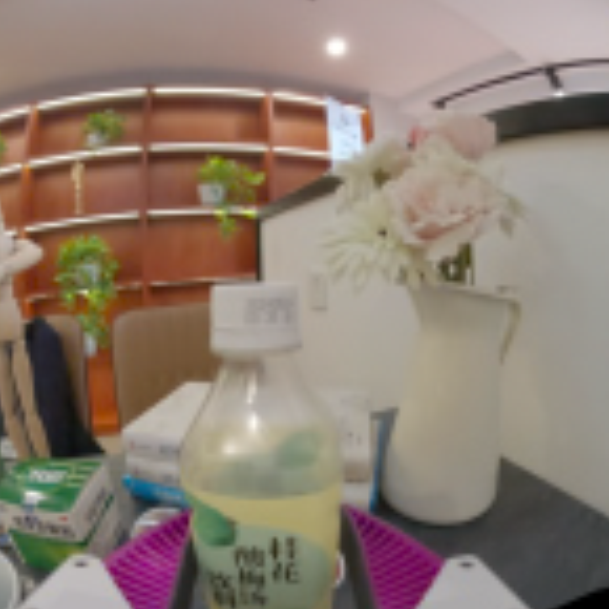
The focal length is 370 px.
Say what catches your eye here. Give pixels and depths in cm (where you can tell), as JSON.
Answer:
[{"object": "clear bottle", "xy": [266, 485]}, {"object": "white vase", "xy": [443, 401], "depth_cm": 27.9}, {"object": "dark grey tabletop", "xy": [548, 527], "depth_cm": 23.4}]

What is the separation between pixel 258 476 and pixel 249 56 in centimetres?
242.0

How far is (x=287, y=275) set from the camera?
3.373ft

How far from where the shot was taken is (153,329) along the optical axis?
879mm

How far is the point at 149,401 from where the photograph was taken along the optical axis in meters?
0.845

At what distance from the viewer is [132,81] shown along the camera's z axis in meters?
1.861

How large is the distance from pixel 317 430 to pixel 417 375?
21.9 cm

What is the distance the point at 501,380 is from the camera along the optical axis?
1.294 ft

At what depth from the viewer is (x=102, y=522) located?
0.222 m

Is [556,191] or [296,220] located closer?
[556,191]

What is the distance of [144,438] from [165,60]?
2322mm

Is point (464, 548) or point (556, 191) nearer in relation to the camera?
point (464, 548)

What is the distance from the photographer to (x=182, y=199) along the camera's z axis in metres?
2.185

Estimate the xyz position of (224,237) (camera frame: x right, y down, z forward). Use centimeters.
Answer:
(-50.5, -44.7, 232.0)

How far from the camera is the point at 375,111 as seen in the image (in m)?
2.327

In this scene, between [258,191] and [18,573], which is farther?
[258,191]

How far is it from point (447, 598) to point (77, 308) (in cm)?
233.1

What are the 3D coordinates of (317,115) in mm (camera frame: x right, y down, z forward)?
(120, -1401, 2438)
